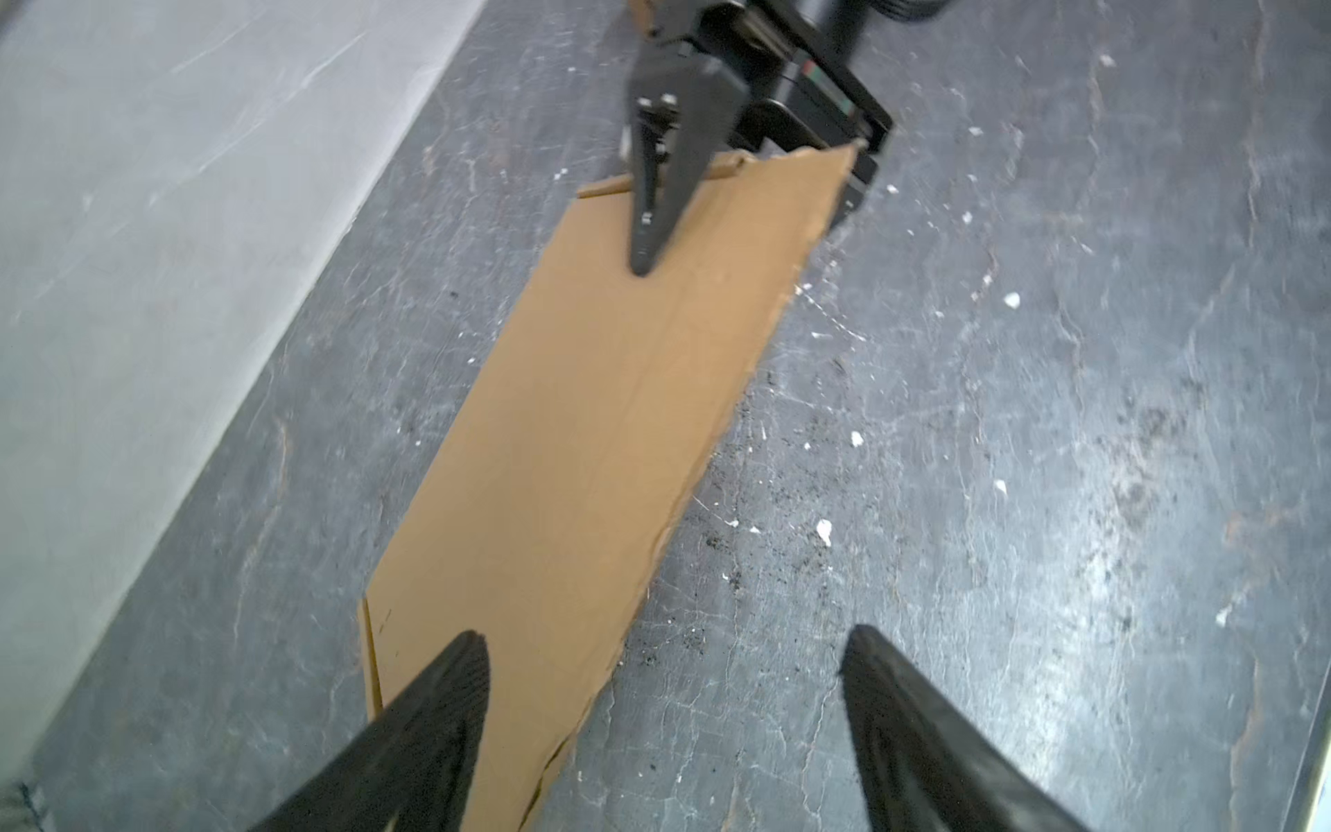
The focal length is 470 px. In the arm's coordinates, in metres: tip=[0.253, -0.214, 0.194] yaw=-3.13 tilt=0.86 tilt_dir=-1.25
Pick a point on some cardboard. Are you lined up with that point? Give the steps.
Cardboard: at (547, 507)
Spot straight below the gripper: (773, 603)
Error right in the picture ≈ -0.074 m
Error up in the picture ≈ 0.041 m
Picture right, in the arm's axes = (cos(yaw), sin(yaw)) = (cos(-3.13), sin(-3.13)) = (-1.000, -0.012)
Picture up, in the arm's axes = (-sin(yaw), cos(yaw)) = (0.012, -1.000)
Move = error right × picture right + error up × picture up = -0.074 × (-1.000, -0.012) + 0.041 × (0.012, -1.000) = (0.074, -0.040) m
Target = tip + move = (0.253, -0.214) + (0.074, -0.040) = (0.327, -0.254) m
Distance to move = √(0.074² + (-0.040)²) = 0.084 m
Lined up (within 0.02 m)? 0.084 ≥ 0.02, so no
